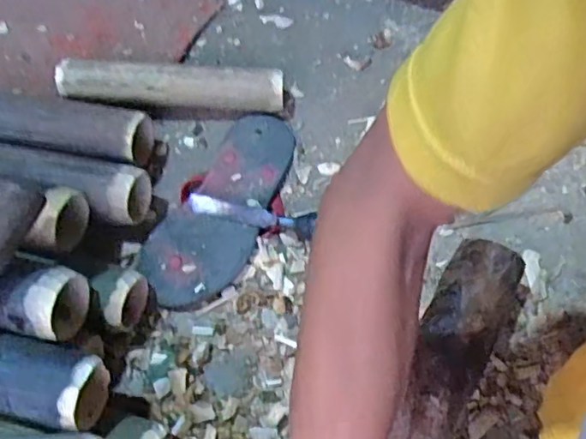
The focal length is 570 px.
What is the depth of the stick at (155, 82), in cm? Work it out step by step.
Edge pixels: (54, 79), (283, 91)
True size ≈ 26.6 cm
Size in the image = √((283 − 54)² + (91 − 79)²) = 229 px
Depth = focal length × true size / size in the image = 570 × 26.6 / 229 = 66.2 cm
